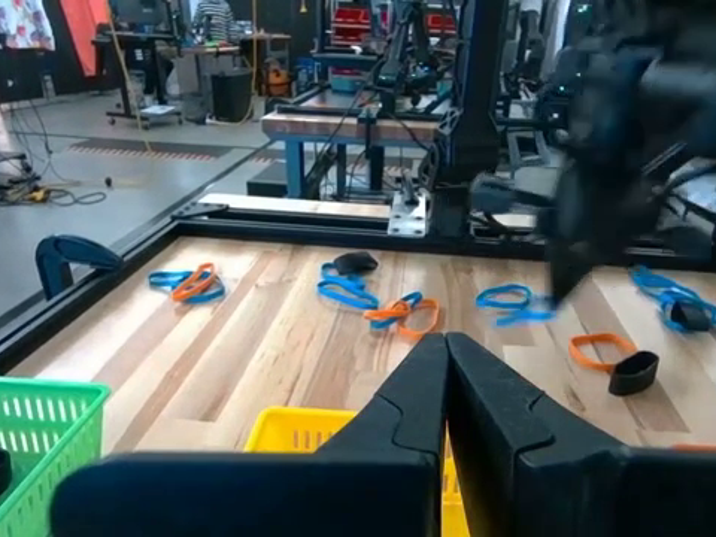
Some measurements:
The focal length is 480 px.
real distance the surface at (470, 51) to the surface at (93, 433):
492 mm.
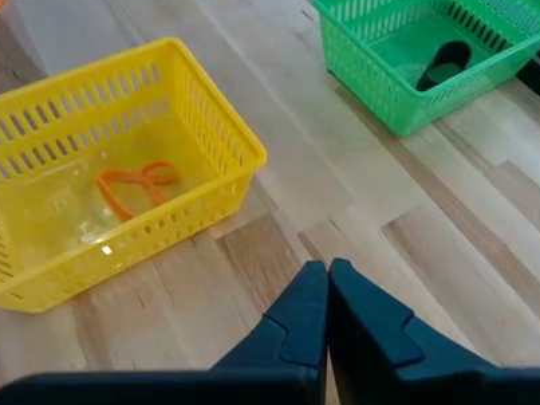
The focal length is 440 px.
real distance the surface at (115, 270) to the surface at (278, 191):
107 mm.
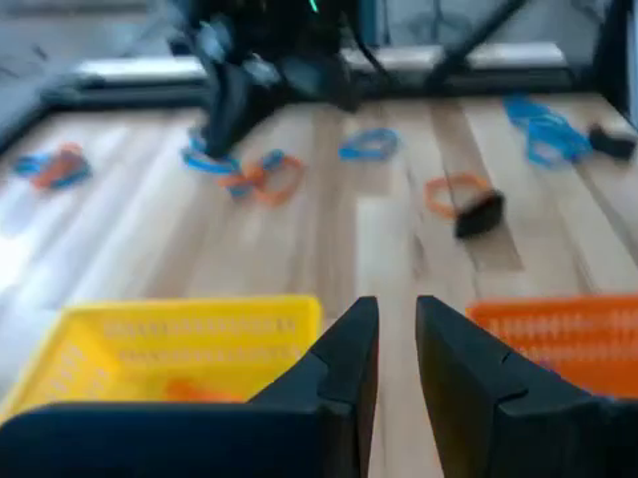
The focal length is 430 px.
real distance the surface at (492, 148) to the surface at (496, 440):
442 mm.
